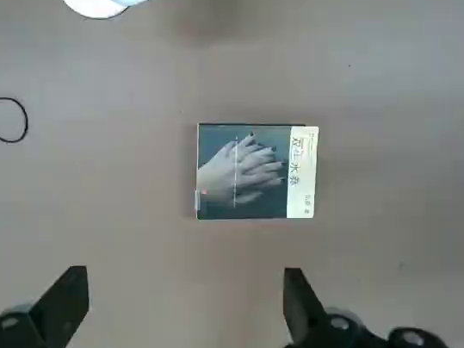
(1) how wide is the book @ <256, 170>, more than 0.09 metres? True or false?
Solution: true
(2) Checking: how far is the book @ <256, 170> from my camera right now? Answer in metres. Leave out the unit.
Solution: 0.580
